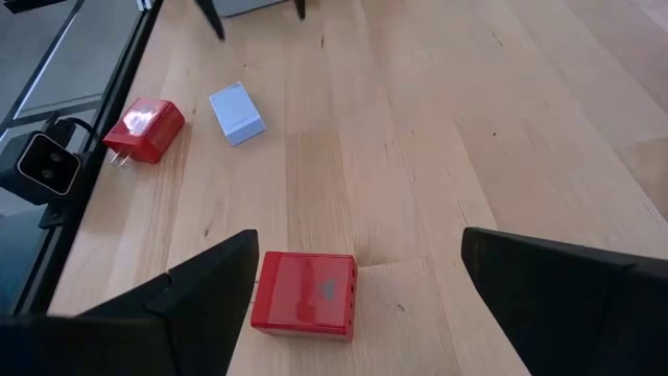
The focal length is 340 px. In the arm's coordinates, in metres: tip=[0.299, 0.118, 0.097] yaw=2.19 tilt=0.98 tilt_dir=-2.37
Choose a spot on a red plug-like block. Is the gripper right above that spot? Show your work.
Red plug-like block: pixel (305, 297)
Going straight down, the gripper lands at: (392, 323)
Offset right in the image ≈ -0.046 m
Offset up in the image ≈ 0.011 m
Image right, in the arm's axes = (cos(yaw), sin(yaw)) = (cos(2.19), sin(2.19)) = (-0.580, 0.814)
Image up, in the arm's axes = (-sin(yaw), cos(yaw)) = (-0.814, -0.580)
Move = offset right * image right + offset up * image up = -0.046 * (-0.580, 0.814) + 0.011 * (-0.814, -0.580) = (0.018, -0.044) m
Target = tip + move = (0.299, 0.118) + (0.018, -0.044) = (0.317, 0.074) m
Length of the move = sqrt(0.018^2 + (-0.044)^2) = 0.048 m
Lined up (within 0.02 m)? 0.048 >= 0.02, so no
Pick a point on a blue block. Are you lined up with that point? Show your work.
Blue block: pixel (242, 124)
Going straight down, the gripper lands at: (392, 323)
Offset right in the image ≈ -0.113 m
Offset up in the image ≈ 0.165 m
Image right, in the arm's axes = (cos(yaw), sin(yaw)) = (cos(2.19), sin(2.19)) = (-0.580, 0.814)
Image up, in the arm's axes = (-sin(yaw), cos(yaw)) = (-0.814, -0.580)
Move = offset right * image right + offset up * image up = -0.113 * (-0.580, 0.814) + 0.165 * (-0.814, -0.580) = (-0.069, -0.188) m
Target = tip + move = (0.299, 0.118) + (-0.069, -0.188) = (0.230, -0.070) m
Length of the move = sqrt((-0.069)^2 + (-0.188)^2) = 0.200 m
Lined up (within 0.02 m)? 0.200 >= 0.02, so no
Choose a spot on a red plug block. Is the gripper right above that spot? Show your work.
Red plug block: pixel (144, 131)
Going straight down, the gripper lands at: (392, 323)
Offset right in the image ≈ -0.200 m
Offset up in the image ≈ 0.164 m
Image right, in the arm's axes = (cos(yaw), sin(yaw)) = (cos(2.19), sin(2.19)) = (-0.580, 0.814)
Image up, in the arm's axes = (-sin(yaw), cos(yaw)) = (-0.814, -0.580)
Move = offset right * image right + offset up * image up = -0.200 * (-0.580, 0.814) + 0.164 * (-0.814, -0.580) = (-0.017, -0.258) m
Target = tip + move = (0.299, 0.118) + (-0.017, -0.258) = (0.282, -0.140) m
Length of the move = sqrt((-0.017)^2 + (-0.258)^2) = 0.259 m
Lined up (within 0.02 m)? 0.259 >= 0.02, so no
